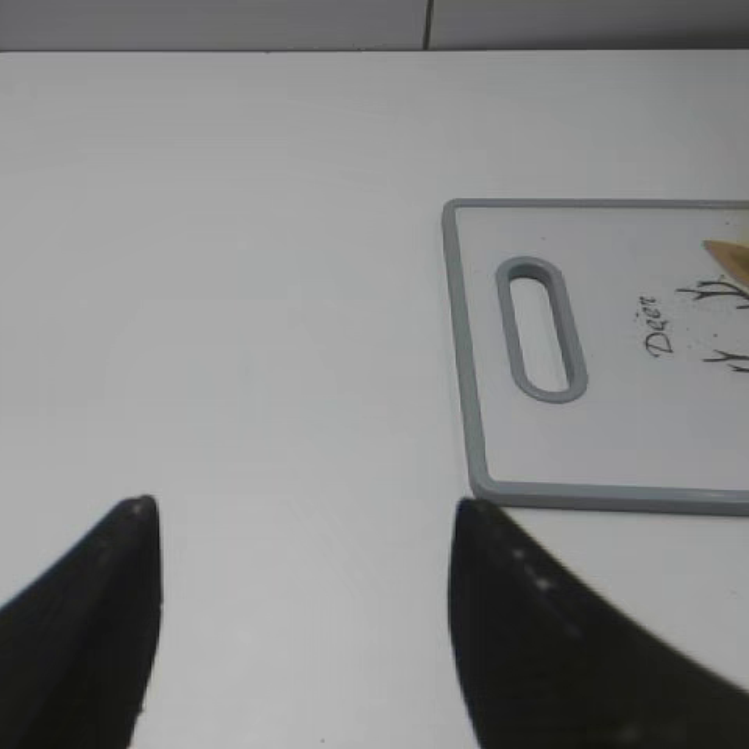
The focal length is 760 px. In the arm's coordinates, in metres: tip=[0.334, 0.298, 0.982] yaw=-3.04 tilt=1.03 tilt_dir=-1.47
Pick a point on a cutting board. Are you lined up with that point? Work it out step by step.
Cutting board: at (621, 394)
Going straight down, the gripper lands: below the image
Error right in the image ≈ 0.174 m
Error up in the image ≈ 0.189 m
Image right, in the arm's axes = (cos(yaw), sin(yaw)) = (cos(-3.04), sin(-3.04)) = (-0.995, -0.101)
Image up, in the arm's axes = (-sin(yaw), cos(yaw)) = (0.101, -0.995)
Move = error right × image right + error up × image up = 0.174 × (-0.995, -0.101) + 0.189 × (0.101, -0.995) = (-0.154, -0.206) m
Target = tip + move = (0.334, 0.298) + (-0.154, -0.206) = (0.180, 0.092) m
Distance to move = √((-0.154)² + (-0.206)²) = 0.257 m
Lined up (within 0.02 m)? 0.257 ≥ 0.02, so no
